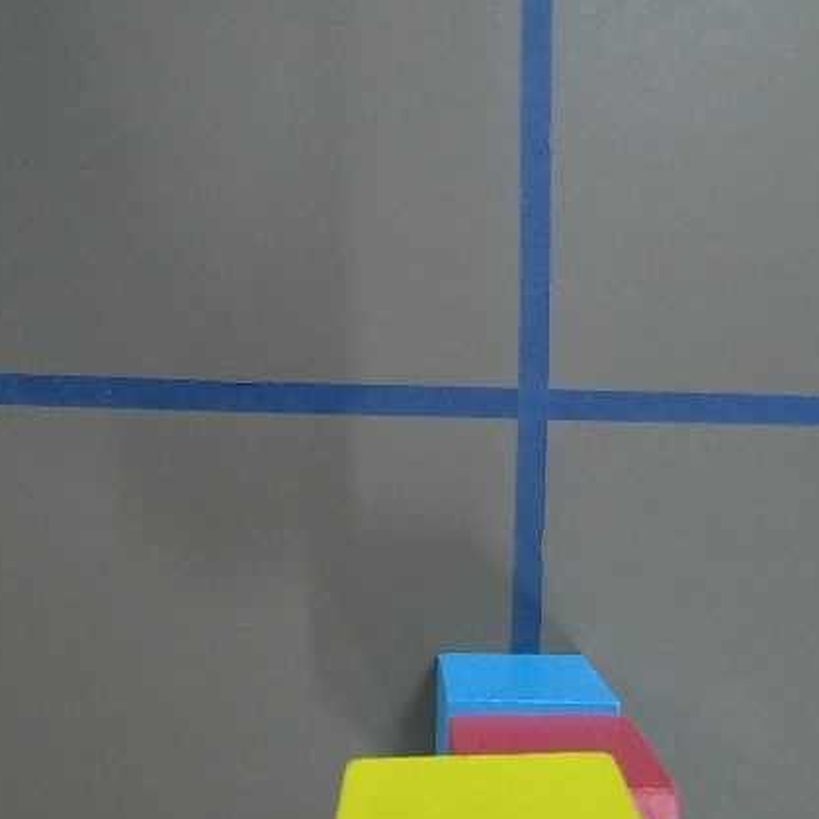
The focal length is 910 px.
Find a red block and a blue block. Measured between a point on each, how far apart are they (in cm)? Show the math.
Red block: pixel (474, 733), depth ≈ 24.1 cm
Blue block: pixel (477, 685), depth ≈ 26.4 cm
Difference across the image ≈ 0.7 cm
Depth difference = 26.4 − 24.1 = 2.3 cm
Distance = √(difference across the image² + depth difference²) = √(0.7² + 2.3²) = 2.4 cm
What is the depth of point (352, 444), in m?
0.295
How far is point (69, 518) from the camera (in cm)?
29.2
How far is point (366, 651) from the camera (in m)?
0.297
